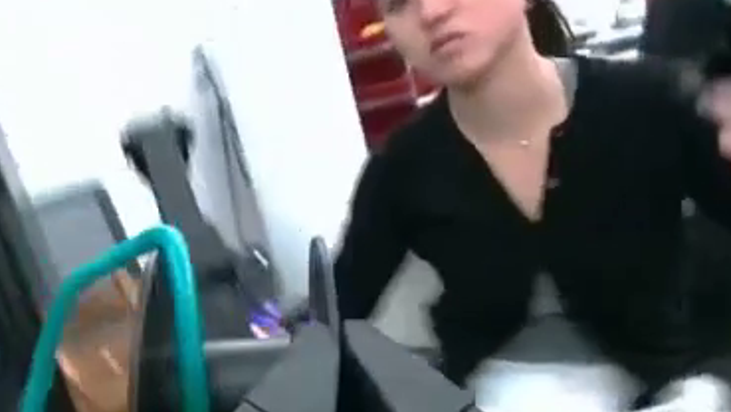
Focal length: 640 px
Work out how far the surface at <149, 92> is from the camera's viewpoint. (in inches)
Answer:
roughly 129.5 in
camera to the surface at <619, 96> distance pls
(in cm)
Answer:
roughly 76.2 cm
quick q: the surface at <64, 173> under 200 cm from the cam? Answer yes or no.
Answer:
no
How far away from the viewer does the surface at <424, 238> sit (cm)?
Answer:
roughly 86.1 cm
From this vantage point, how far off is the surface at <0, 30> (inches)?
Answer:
roughly 122.2 in
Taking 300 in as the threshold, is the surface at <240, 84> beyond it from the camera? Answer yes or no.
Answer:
no
